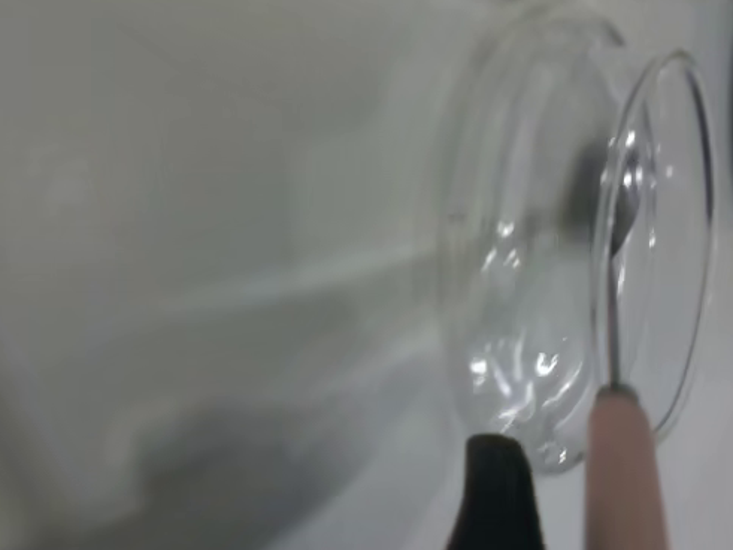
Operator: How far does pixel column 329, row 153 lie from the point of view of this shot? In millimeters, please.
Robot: Maybe 129 mm.
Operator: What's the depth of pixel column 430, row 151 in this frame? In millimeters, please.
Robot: Roughly 152 mm.
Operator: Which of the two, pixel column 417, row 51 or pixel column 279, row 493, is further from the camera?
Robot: That's pixel column 417, row 51.
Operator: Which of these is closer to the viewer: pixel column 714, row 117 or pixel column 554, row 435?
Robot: Pixel column 554, row 435, it seems.
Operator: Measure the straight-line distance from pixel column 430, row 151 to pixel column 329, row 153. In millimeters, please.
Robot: The distance is about 28 mm.
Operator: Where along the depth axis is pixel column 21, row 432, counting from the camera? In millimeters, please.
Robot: Close to 91 mm.
